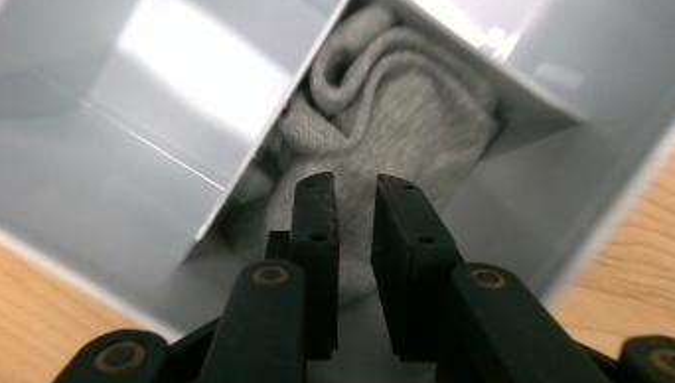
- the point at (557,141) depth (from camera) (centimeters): 10.4
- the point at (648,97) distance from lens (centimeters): 8.5
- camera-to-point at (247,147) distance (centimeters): 15.0
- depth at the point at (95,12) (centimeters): 12.2
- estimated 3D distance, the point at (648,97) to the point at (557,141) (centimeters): 2.1
